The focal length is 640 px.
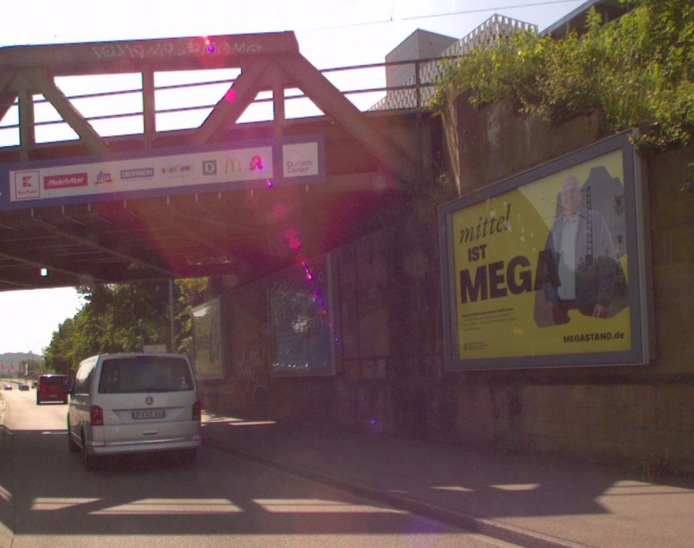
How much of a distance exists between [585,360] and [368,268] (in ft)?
21.2

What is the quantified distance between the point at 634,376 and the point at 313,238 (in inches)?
443

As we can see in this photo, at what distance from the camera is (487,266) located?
1027 cm

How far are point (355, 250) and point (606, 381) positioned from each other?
7.36 metres

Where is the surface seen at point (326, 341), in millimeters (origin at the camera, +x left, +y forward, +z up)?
(499, 15183, -1620)

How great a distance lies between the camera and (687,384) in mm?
7349

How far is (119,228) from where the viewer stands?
17.3 metres

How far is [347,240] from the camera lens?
17.9m

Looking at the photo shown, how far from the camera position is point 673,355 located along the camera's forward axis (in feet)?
25.1

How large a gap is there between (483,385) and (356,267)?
197 inches

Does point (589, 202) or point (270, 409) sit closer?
point (589, 202)

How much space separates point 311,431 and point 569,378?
7274 mm

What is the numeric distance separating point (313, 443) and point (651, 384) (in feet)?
21.5

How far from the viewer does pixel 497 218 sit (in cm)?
1008

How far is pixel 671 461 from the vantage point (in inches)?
291

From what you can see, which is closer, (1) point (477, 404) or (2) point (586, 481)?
(2) point (586, 481)

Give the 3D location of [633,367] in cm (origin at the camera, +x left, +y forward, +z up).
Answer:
(-361, 804, -118)

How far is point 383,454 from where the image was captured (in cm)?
1026

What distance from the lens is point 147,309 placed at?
44410mm

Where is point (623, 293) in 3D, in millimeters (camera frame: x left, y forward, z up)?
(-3412, 8021, -264)

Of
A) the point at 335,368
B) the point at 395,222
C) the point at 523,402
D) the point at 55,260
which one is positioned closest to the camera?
the point at 523,402

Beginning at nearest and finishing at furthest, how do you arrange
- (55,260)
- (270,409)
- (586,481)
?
(586,481)
(270,409)
(55,260)
